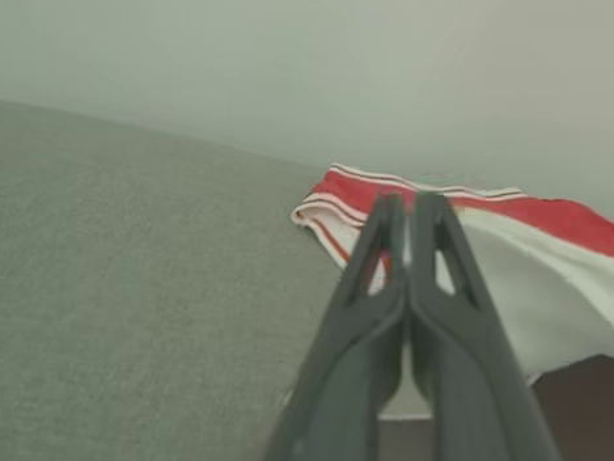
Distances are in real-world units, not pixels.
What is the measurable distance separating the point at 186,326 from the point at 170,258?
49mm

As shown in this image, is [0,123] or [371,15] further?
[371,15]

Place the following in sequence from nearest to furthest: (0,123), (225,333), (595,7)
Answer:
(225,333)
(0,123)
(595,7)

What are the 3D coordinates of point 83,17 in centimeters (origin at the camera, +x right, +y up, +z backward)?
(-18.8, 18.1, -55.1)

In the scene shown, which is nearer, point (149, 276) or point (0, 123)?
point (149, 276)

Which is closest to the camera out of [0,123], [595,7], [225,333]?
[225,333]

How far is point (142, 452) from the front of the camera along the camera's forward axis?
244mm

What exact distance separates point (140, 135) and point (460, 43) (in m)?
0.273

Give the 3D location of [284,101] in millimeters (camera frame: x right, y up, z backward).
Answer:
(-19, 115, -573)

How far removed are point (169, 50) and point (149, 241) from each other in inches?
10.85

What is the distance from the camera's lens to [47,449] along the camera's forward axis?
241mm

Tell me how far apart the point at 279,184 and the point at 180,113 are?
0.710 ft

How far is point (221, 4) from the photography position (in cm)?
53.2

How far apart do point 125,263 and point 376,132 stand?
1.038ft

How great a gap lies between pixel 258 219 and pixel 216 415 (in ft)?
0.438

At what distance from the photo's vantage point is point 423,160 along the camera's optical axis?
0.591m

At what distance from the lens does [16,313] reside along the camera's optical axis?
0.944ft

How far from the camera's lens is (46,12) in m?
0.553

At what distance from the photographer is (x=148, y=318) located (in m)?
0.294

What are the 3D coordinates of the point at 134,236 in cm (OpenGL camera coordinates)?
(-8.5, -0.2, -34.0)

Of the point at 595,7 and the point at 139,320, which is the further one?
the point at 595,7

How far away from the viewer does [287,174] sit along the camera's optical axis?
1.423ft

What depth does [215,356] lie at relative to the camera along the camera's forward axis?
281 mm
